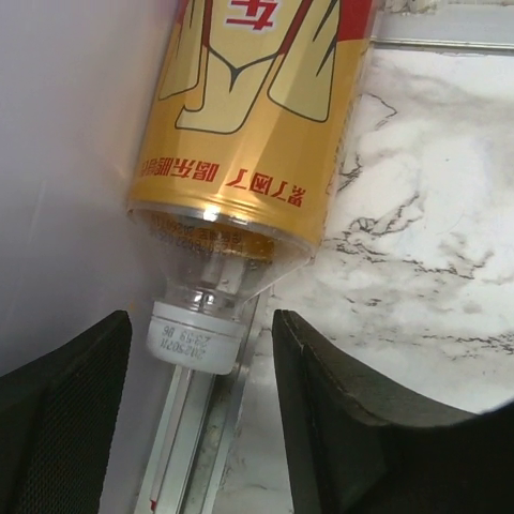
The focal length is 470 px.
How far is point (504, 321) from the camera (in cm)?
15.3
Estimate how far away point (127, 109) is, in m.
0.150
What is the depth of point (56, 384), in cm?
8.6
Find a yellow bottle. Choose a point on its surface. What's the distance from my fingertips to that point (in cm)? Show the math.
Where the fingertips would meet: at (199, 320), depth ≈ 14.9 cm
Yellow bottle: at (232, 190), depth ≈ 12.9 cm
Ahead = object depth - fingertip depth = 12.9 - 14.9 = -2.0 cm
Right of the fingertips ≈ 1.0 cm
Down from the fingertips ≈ -3.9 cm
Total distance = √(ahead² + right² + down²) = √((-2.0)² + 1.0² + (-3.9)²) = 4.5 cm
